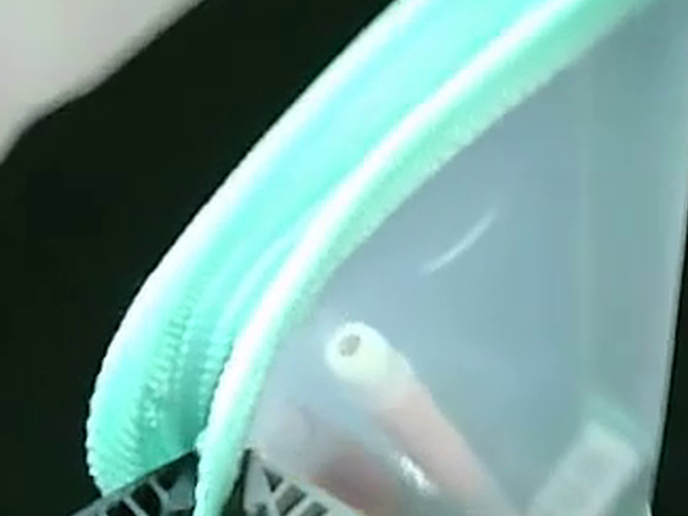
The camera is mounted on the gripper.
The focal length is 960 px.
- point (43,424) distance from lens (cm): 36.1
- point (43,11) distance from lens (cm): 42.7
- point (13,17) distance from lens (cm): 42.5
